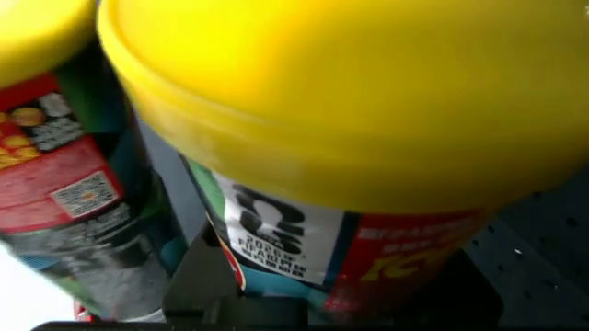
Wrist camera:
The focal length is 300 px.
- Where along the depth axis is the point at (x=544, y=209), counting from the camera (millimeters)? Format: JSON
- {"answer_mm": 197}
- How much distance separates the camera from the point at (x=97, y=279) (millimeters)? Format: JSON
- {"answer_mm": 129}
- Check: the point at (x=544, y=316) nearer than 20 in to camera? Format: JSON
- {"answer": true}
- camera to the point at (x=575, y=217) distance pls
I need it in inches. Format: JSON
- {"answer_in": 7.1}
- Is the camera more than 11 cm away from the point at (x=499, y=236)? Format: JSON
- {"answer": true}
